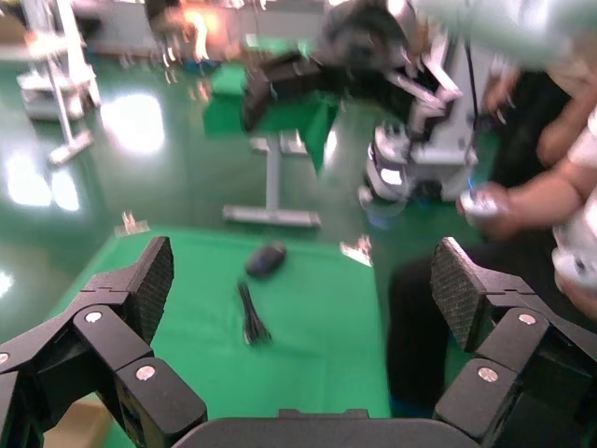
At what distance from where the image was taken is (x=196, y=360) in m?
0.619

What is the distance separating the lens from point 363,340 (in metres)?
0.670

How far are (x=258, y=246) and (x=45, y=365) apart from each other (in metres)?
0.749

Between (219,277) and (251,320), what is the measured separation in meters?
0.128

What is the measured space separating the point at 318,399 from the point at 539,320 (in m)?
0.529

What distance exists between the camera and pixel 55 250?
1.860 meters

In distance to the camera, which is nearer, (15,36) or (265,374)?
(265,374)

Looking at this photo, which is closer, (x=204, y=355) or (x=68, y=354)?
(x=68, y=354)

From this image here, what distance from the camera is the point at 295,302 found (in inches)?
28.63

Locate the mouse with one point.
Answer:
(265, 259)

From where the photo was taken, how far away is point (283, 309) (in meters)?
0.712

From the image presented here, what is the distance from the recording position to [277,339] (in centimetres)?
66.1

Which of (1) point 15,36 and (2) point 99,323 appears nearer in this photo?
(2) point 99,323

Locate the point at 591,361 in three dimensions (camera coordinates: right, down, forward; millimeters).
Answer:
(67, 32, 96)

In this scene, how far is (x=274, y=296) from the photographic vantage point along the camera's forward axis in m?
0.735

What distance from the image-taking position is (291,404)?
57.2 cm

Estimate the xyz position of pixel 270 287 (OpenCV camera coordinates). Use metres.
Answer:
(-0.052, 0.119, 0.751)

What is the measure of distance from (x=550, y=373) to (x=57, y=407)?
0.121 m
